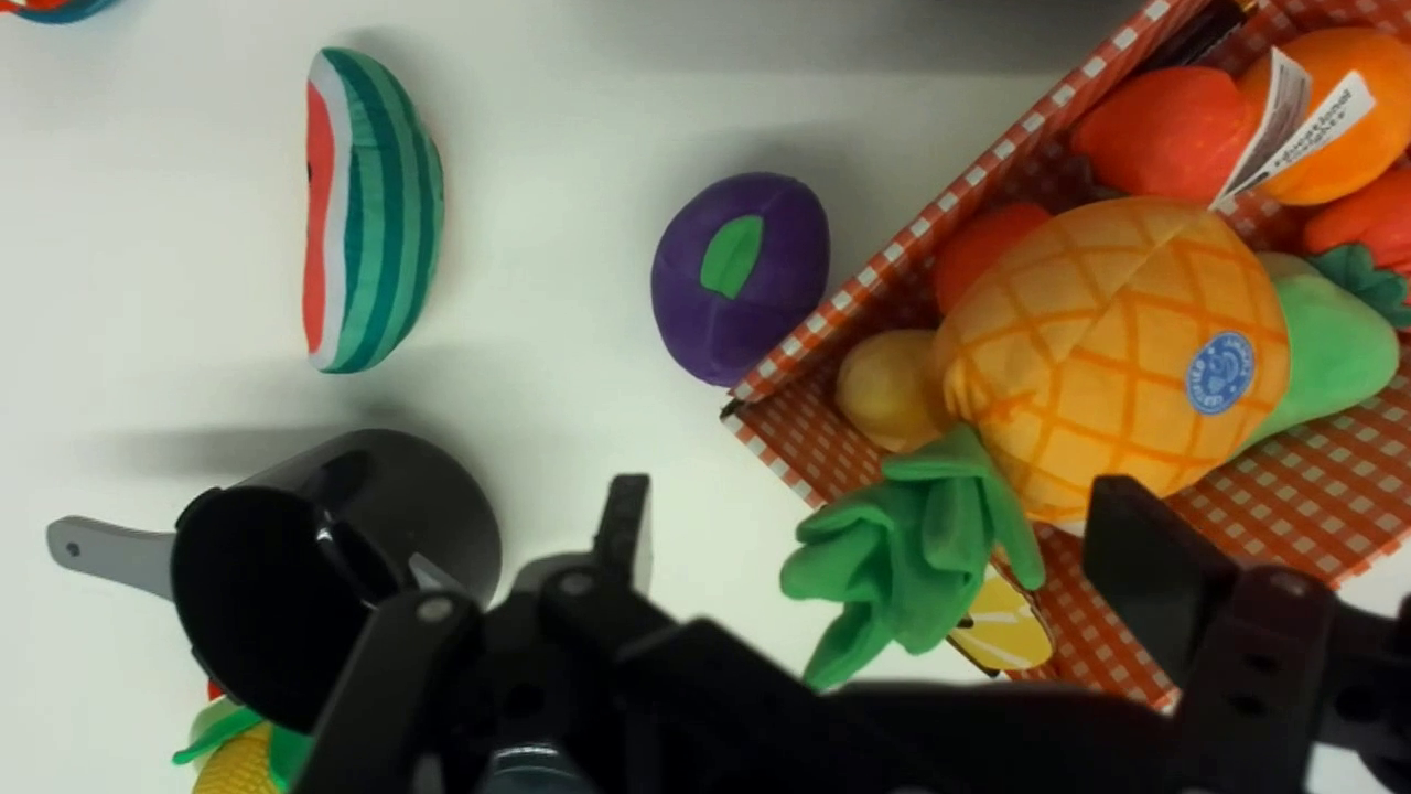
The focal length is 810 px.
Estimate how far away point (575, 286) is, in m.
0.359
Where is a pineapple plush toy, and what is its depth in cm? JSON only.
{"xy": [1113, 364], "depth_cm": 21.0}
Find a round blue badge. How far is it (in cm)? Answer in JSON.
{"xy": [1219, 373], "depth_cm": 21.1}
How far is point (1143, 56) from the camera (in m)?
0.265
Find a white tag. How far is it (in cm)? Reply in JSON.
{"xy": [1323, 132], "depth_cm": 21.2}
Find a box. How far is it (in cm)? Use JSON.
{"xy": [1323, 475], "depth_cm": 27.2}
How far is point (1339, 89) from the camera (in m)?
0.201
